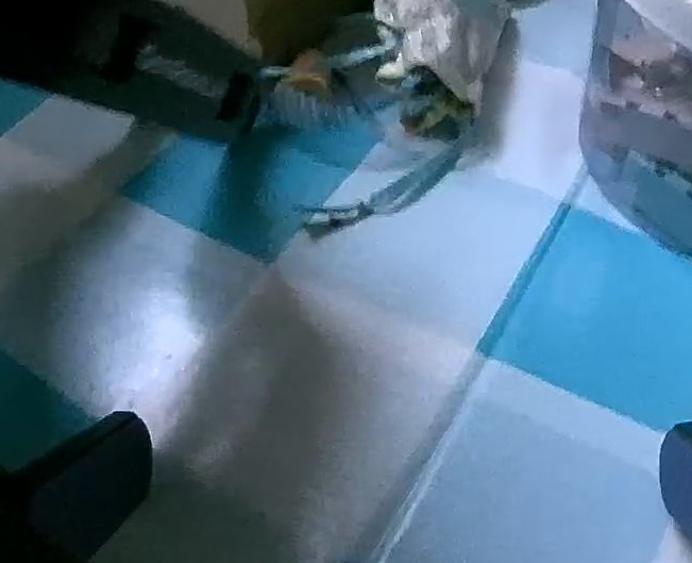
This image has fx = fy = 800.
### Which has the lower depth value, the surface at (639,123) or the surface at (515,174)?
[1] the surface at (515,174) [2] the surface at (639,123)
2

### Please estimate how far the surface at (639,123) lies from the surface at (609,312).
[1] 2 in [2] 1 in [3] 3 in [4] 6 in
1

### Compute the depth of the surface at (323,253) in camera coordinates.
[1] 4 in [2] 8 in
2

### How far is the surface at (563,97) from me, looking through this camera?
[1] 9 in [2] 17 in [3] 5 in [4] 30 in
1

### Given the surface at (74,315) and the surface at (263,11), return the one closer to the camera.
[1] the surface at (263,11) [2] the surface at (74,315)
2

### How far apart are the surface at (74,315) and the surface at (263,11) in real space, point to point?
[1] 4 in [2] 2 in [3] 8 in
1

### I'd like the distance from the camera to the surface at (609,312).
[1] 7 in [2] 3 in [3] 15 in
1

